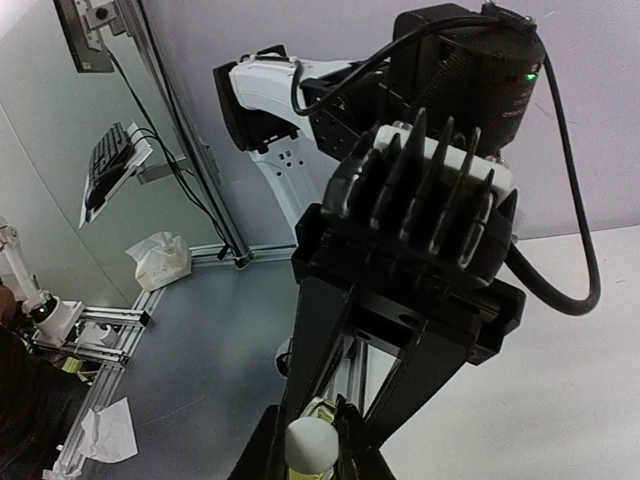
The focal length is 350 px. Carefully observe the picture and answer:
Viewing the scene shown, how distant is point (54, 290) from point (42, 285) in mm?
114

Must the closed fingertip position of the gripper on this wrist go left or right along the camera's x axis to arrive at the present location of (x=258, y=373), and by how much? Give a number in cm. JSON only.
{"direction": "left", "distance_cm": 9.7}

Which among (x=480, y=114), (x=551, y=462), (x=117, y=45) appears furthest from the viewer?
(x=117, y=45)

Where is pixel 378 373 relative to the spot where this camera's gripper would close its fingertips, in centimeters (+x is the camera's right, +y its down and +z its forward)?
(10.3, 16.1, 42.5)

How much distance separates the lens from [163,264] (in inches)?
31.77

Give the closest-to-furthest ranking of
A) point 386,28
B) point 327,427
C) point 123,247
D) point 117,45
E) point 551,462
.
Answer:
point 327,427, point 551,462, point 386,28, point 117,45, point 123,247

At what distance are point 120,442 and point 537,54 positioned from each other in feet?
2.449

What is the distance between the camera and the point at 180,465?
45.3 cm

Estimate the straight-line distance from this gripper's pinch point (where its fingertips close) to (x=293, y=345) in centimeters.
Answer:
3.5

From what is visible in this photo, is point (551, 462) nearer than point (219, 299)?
Yes

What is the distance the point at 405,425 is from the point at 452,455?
0.277ft

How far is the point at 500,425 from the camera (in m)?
0.390

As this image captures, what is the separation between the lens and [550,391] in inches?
15.65

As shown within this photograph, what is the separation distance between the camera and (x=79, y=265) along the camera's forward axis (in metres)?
1.615

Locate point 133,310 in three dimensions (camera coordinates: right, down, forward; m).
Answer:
(-0.437, 0.169, 0.752)

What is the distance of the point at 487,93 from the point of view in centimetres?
11.6

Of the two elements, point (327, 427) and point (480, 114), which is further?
point (480, 114)

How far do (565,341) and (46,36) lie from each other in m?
1.700

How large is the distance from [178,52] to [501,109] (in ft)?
1.966

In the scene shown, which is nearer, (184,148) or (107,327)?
(184,148)

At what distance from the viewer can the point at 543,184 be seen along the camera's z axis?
0.573m

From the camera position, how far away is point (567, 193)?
1.874ft

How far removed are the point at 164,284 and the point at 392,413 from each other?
82.5cm

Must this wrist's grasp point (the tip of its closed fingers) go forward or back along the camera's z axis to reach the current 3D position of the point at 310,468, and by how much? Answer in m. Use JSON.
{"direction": "back", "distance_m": 0.017}

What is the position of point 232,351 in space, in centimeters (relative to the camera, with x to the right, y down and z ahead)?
(-15.3, 21.0, 62.2)

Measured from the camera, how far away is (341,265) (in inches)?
5.08

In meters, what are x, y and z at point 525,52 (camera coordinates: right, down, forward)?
(0.084, -0.074, 0.104)
